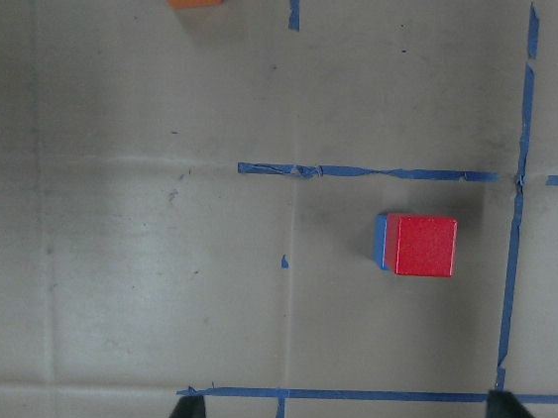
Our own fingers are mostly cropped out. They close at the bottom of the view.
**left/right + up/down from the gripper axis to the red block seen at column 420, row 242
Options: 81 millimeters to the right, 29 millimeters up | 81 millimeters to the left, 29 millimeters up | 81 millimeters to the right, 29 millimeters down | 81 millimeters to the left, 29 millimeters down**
81 millimeters to the right, 29 millimeters up

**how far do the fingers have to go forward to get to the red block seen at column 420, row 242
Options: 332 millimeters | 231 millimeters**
231 millimeters

